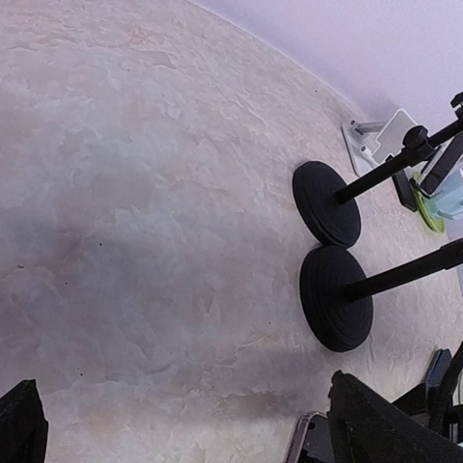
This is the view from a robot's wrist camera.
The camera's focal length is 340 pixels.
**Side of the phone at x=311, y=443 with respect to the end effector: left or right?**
right

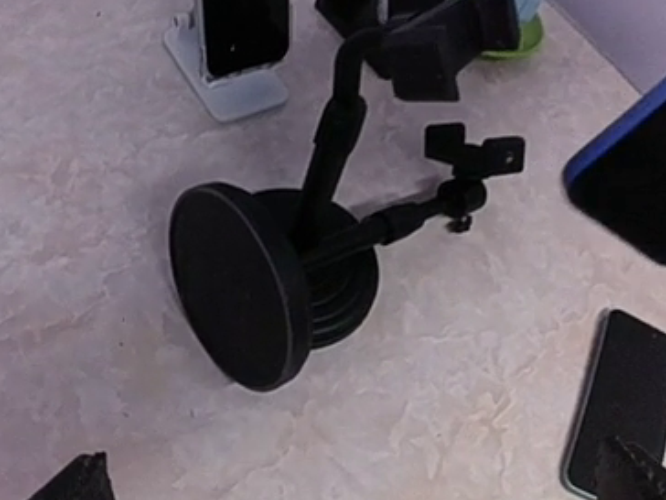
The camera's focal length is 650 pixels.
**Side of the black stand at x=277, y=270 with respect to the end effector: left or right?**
left

